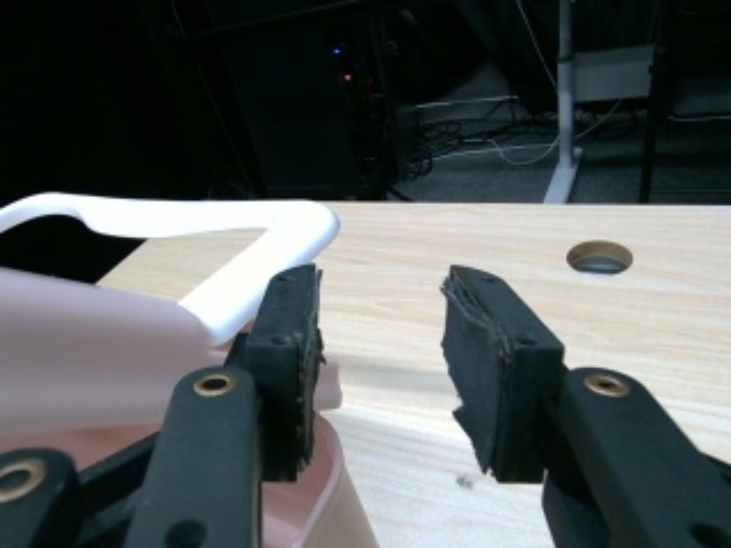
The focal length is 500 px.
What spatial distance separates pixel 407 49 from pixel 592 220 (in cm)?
186.3

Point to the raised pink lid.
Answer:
(3, 352)

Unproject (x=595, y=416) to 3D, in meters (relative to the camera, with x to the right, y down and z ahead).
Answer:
(0.029, 0.018, 0.065)

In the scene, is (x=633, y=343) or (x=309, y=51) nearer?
(x=633, y=343)

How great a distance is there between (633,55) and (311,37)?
90.9 cm

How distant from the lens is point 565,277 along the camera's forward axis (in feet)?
1.368

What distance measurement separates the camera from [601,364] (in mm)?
341

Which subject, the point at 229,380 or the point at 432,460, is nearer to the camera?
the point at 229,380

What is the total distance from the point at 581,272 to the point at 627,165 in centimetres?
145.1

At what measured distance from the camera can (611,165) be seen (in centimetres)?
168.2

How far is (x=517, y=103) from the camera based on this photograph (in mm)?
2124

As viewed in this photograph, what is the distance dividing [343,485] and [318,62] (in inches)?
58.06

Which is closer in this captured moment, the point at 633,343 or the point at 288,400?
the point at 288,400

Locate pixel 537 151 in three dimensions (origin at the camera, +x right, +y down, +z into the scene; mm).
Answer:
(641, -457, 1885)

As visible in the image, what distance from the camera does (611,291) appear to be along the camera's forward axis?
0.393 metres

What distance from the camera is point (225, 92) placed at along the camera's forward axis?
157.3 centimetres

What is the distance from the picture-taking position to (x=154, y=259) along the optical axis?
2.005ft

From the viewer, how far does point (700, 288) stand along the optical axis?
37.4cm
